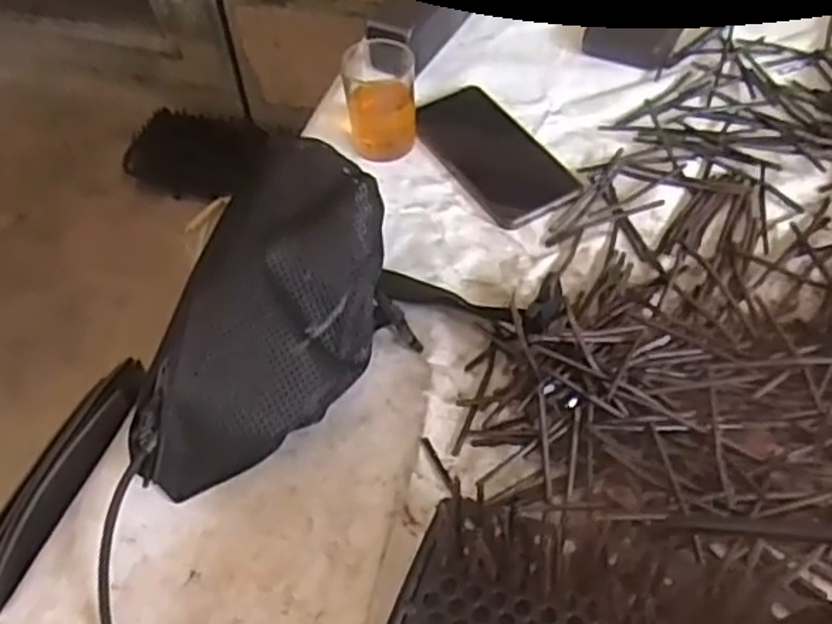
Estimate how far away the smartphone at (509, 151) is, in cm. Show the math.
Edge pixels: (440, 96), (547, 212)
Real size parallel to the image plane ≈ 13.2 cm
Apparent size = √((547 - 440)² + (212 - 96)²) = 158 px
Focal length ≈ 800 px
Distance from the camera = focal length · real size / apparent size = 800 · 13.2 / 158 = 66.8 cm
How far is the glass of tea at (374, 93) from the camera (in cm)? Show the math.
Edge pixels: (377, 38), (379, 162)
Real size parallel to the image plane ≈ 10.5 cm
Apparent size = √((379 - 377)² + (162 - 38)²) = 124 px
Distance from the camera = focal length · real size / apparent size = 800 · 10.5 / 124 = 67.7 cm
